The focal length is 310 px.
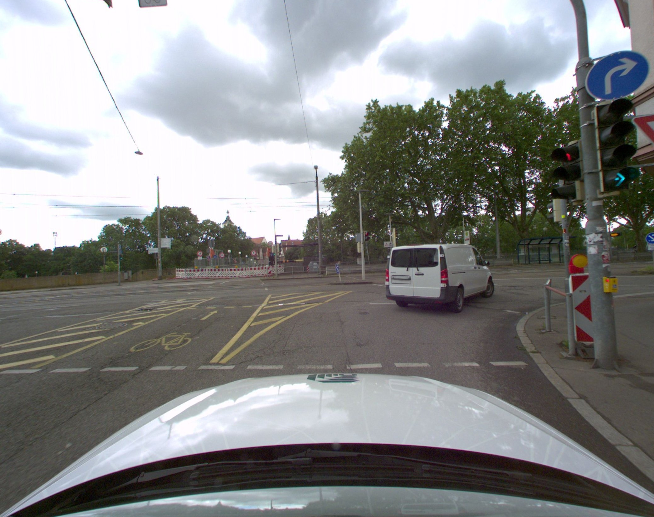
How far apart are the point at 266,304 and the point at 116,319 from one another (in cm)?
436

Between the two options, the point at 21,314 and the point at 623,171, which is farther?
the point at 21,314

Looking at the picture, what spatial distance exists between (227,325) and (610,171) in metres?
7.30

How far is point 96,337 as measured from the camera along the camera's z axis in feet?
20.7

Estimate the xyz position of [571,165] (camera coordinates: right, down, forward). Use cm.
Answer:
(346, -130, 429)

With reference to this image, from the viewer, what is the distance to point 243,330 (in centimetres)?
672

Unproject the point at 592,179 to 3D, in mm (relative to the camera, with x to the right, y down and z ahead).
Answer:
(3493, -1022, 3988)

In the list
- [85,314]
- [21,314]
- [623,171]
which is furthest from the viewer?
[21,314]

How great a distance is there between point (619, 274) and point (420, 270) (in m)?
15.5

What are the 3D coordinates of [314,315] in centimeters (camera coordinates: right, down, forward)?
(-32, 151, 819)

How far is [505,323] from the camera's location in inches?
274

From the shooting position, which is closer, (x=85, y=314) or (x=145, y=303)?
(x=85, y=314)

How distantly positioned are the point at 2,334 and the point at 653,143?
1257cm

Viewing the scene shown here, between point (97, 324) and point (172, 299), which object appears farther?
point (172, 299)

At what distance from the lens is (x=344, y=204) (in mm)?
32249

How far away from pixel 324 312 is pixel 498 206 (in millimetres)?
41675

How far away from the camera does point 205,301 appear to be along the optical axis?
12.0 meters

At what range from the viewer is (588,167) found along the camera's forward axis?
13.3ft

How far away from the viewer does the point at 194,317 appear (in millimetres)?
8521

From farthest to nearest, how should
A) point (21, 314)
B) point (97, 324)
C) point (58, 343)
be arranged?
point (21, 314) → point (97, 324) → point (58, 343)

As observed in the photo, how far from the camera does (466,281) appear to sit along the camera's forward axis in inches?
348

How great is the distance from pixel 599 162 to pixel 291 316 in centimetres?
678

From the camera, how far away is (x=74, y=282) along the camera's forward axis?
3130 cm
